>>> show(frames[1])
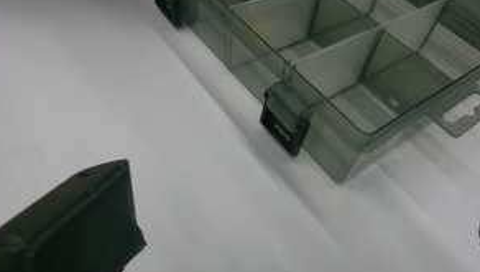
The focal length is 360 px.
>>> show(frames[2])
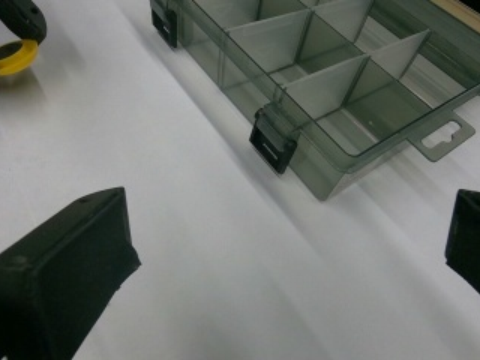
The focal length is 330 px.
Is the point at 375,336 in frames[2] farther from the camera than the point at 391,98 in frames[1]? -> no
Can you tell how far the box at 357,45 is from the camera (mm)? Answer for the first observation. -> 182
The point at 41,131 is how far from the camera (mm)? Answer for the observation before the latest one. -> 181
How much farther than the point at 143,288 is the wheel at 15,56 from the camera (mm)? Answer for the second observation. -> 30
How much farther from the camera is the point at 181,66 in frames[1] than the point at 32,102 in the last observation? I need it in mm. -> 32
